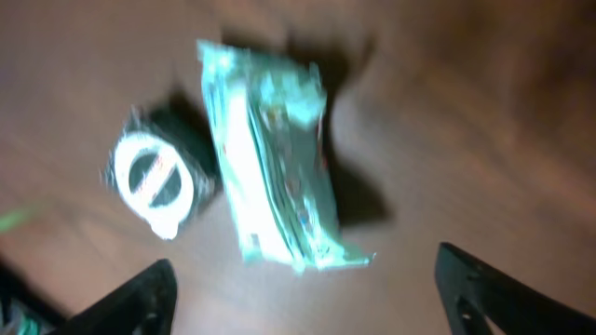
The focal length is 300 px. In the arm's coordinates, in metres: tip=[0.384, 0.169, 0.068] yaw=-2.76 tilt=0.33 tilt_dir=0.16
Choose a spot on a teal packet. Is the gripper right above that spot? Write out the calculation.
Teal packet: pixel (271, 158)
Spot straight below the gripper: (342, 182)
Gap right in the picture ≈ -0.025 m
Gap up in the picture ≈ 0.023 m
Picture right, in the arm's axes = (cos(yaw), sin(yaw)) = (cos(-2.76), sin(-2.76)) = (-0.928, -0.372)
Picture up, in the arm's axes = (-sin(yaw), cos(yaw)) = (0.372, -0.928)
Move = gap right * picture right + gap up * picture up = -0.025 * (-0.928, -0.372) + 0.023 * (0.372, -0.928) = (0.032, -0.012) m
New position = tip + move = (0.384, 0.169) + (0.032, -0.012) = (0.416, 0.157) m
Distance to move = sqrt(0.032^2 + (-0.012)^2) = 0.034 m
Lined up (within 0.02 m)? 0.034 >= 0.02, so no
